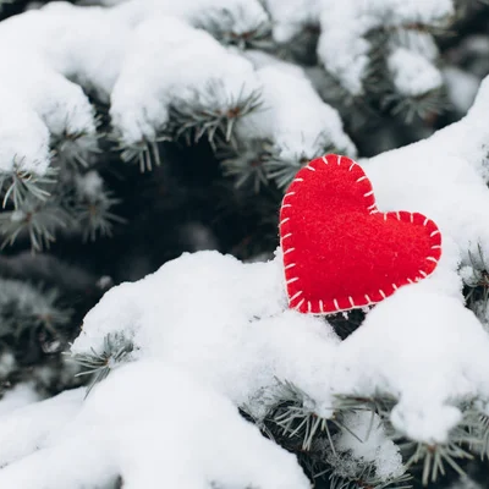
(1) For a two-finger grasp, how wide is the red heart located at [349, 240]?
Solution: 7.3 centimetres
(2) Estimate the distance from the camera to the red heart located at [349, 240].
Solution: 42.1 centimetres
